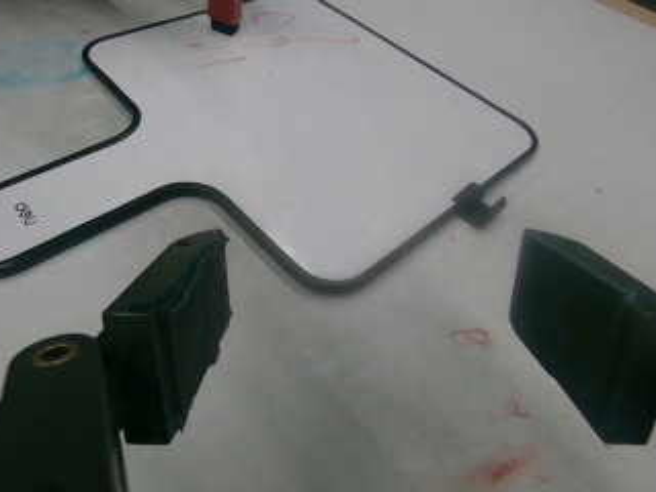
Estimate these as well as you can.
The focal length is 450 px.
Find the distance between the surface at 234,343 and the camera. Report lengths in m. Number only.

0.148

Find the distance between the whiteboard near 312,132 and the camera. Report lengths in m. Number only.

0.214

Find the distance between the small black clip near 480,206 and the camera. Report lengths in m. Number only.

0.196

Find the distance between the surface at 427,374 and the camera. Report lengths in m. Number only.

0.149

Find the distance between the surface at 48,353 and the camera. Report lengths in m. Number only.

0.067

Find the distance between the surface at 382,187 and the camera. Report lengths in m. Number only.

0.196

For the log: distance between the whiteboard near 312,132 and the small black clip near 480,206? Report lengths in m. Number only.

0.085

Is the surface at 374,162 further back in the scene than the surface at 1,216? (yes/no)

Yes

